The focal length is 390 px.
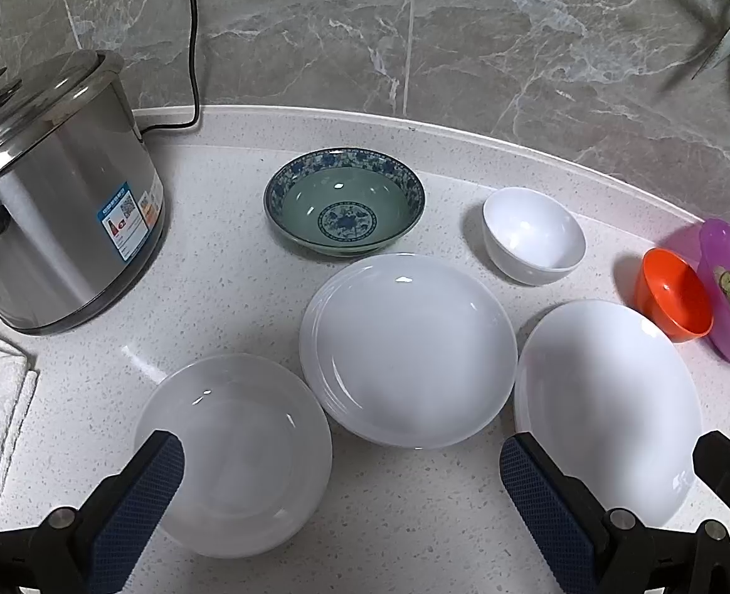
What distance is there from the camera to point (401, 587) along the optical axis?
0.781 ft

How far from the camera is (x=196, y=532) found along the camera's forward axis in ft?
0.751

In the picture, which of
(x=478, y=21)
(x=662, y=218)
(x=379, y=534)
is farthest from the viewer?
(x=662, y=218)

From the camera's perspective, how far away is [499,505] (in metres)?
0.277

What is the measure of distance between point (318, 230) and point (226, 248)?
0.106 metres

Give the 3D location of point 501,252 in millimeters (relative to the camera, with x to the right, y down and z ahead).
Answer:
(141, -48, 383)

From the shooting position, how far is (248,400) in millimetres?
297

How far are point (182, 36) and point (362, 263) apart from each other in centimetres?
42.5

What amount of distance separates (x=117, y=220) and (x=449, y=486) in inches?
15.55

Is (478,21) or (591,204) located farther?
(591,204)

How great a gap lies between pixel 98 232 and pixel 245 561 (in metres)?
0.323

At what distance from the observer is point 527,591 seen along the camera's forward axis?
0.231 meters

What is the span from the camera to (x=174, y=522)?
229 millimetres

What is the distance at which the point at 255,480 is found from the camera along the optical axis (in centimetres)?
26.6

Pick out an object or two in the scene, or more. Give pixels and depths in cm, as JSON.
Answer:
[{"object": "small white plate", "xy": [234, 451], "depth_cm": 27.7}, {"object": "steel cooker", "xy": [34, 199], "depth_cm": 22.7}, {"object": "speckled white counter", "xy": [404, 582], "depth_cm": 24.1}, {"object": "blue-patterned bowl", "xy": [344, 210], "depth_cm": 44.7}, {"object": "medium white plate", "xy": [407, 351], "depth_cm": 34.9}, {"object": "small white bowl", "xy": [534, 233], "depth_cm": 44.6}]

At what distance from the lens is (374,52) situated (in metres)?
0.427

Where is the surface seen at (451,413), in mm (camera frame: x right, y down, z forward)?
(73, 96, 308)
